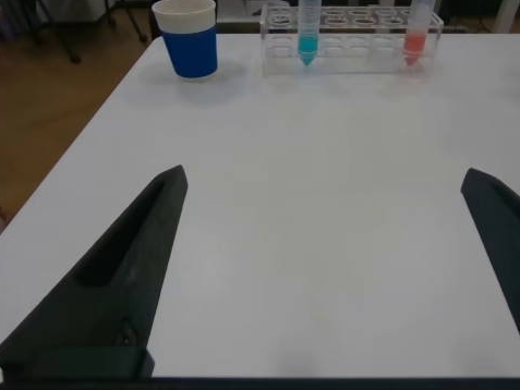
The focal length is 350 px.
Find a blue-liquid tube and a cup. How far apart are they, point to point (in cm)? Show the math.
Blue-liquid tube: pixel (306, 41), depth ~ 47.2 cm
Cup: pixel (185, 14), depth ~ 41.1 cm
Gap in the image plane ~ 14.4 cm
Depth gap = 47.2 - 41.1 = 6.1 cm
Distance = sqrt(gap in the image plane**2 + depth gap**2) = sqrt(14.4**2 + 6.1**2) = 15.6 cm
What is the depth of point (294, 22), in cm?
50.1
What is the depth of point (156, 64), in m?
0.519
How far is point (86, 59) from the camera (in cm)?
227.7
